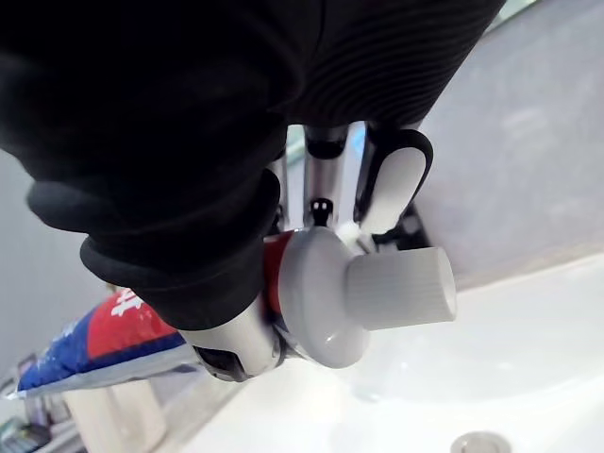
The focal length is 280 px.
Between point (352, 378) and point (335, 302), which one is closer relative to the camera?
point (335, 302)

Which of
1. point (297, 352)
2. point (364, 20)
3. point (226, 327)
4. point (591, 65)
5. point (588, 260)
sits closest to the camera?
point (364, 20)

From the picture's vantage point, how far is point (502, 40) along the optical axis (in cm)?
42.8

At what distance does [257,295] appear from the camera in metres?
0.089

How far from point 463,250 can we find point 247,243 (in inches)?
21.06

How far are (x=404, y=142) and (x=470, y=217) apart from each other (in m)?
0.482

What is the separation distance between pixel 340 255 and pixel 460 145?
0.488 metres

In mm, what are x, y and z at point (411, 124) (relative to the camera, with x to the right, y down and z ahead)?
(35, -35, 88)

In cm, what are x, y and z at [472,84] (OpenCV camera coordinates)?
(28.3, -24.7, 46.1)

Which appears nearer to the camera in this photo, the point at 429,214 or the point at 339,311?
the point at 339,311

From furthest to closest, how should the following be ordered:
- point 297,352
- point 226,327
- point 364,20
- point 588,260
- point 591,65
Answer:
1. point 591,65
2. point 588,260
3. point 297,352
4. point 226,327
5. point 364,20

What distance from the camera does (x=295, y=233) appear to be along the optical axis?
105 mm

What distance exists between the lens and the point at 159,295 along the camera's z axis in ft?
0.209

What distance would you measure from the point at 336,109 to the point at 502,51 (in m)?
0.532

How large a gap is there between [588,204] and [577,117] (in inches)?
4.98

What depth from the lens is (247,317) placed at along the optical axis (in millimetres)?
89

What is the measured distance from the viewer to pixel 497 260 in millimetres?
479

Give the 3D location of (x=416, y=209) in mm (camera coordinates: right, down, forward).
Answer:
(224, -53, 532)

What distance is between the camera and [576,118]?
40.7 centimetres

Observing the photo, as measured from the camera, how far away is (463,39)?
0.216 ft

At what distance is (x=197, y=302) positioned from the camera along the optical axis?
2.67 inches

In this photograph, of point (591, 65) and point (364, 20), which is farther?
point (591, 65)

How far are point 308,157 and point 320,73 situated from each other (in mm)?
62
